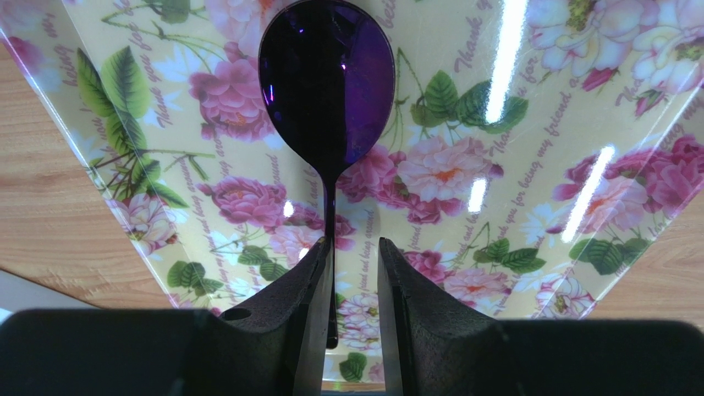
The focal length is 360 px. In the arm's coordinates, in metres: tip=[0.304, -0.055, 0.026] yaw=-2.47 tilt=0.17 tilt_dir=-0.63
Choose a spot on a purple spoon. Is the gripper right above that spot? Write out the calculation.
Purple spoon: pixel (326, 55)
Spot straight below the gripper: (356, 227)
Error right in the image: about -0.009 m
Error up in the image: about 0.077 m
Image right, in the arm's axes = (cos(yaw), sin(yaw)) = (cos(-2.47), sin(-2.47)) = (-0.783, -0.622)
Image up, in the arm's axes = (-sin(yaw), cos(yaw)) = (0.622, -0.783)
Move = error right * image right + error up * image up = -0.009 * (-0.783, -0.622) + 0.077 * (0.622, -0.783) = (0.055, -0.055) m
New position = tip + move = (0.304, -0.055) + (0.055, -0.055) = (0.359, -0.110) m
Distance to move = sqrt(0.055^2 + (-0.055)^2) = 0.078 m
Lined up (within 0.02 m)? 0.078 >= 0.02, so no
